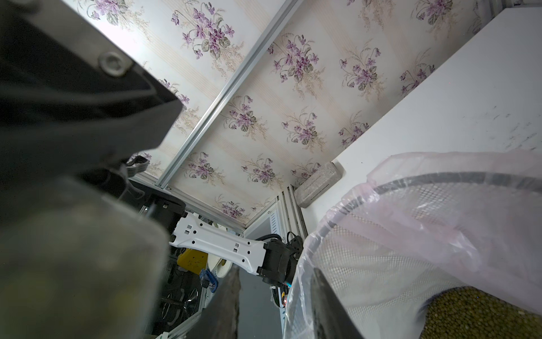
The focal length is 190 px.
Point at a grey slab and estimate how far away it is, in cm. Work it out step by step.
Position in the image: (318, 183)
Endpoints: (311, 175), (325, 191)
Apparent size = √((325 - 311)² + (191 - 175)²) = 21 px
True size ≈ 6.8 cm
Depth = focal length × true size / apparent size = 190 × 6.8 / 21 = 61.5 cm
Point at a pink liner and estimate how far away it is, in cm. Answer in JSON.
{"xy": [440, 220], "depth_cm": 17.1}
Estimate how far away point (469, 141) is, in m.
0.377
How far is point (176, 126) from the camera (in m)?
0.582
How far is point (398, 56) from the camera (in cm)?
54.0
